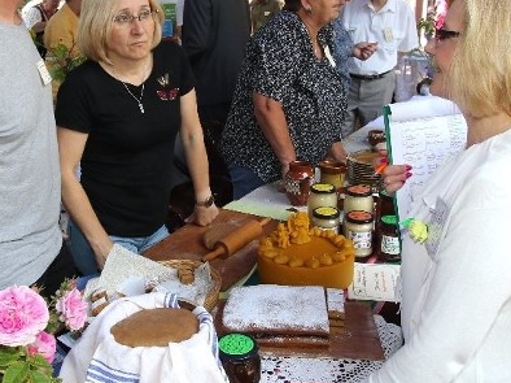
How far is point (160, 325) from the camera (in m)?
1.230
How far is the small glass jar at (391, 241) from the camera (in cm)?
210.2
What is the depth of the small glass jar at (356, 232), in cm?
209.2
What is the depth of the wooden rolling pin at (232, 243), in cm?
207.2
